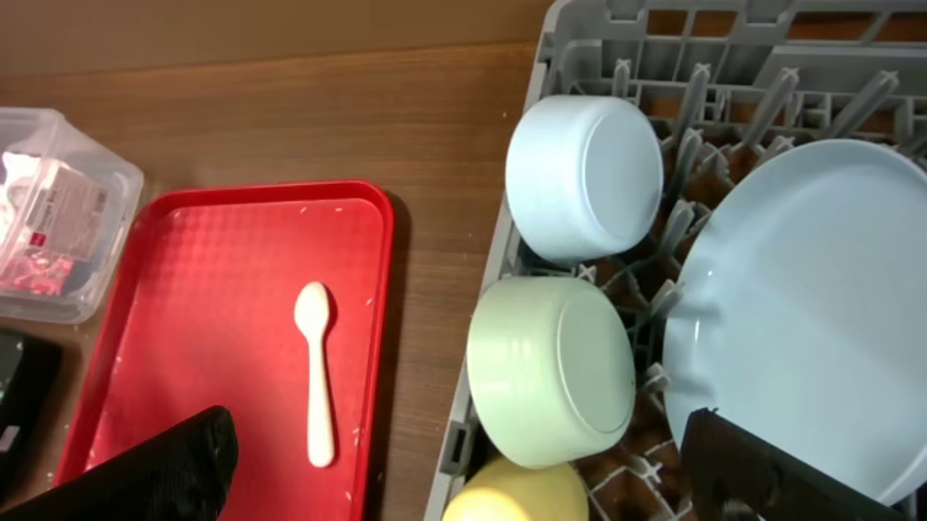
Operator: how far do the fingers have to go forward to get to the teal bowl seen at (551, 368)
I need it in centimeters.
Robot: It's 12.3 centimeters.
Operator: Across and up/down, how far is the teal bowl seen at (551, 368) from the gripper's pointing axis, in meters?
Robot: Move 0.046 meters right and 0.079 meters down.
